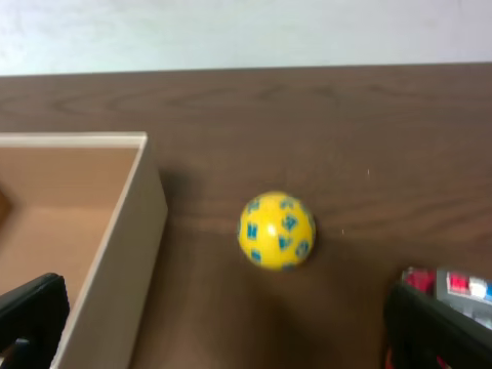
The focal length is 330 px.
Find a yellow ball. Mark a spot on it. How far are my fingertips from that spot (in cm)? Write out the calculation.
Where the fingertips would meet: at (219, 305), depth ≈ 9.5 cm
Yellow ball: at (277, 223), depth ≈ 25.9 cm
Ahead = object depth − fingertip depth = 25.9 − 9.5 = 16.4 cm
Right of the fingertips ≈ 4.4 cm
Down from the fingertips ≈ -0.3 cm
Distance = √(ahead² + right² + down²) = √(16.4² + 4.4² + (-0.3)²) = 17.0 cm
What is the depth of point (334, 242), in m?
0.315
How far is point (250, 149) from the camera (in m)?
0.416
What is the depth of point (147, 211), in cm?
28.2
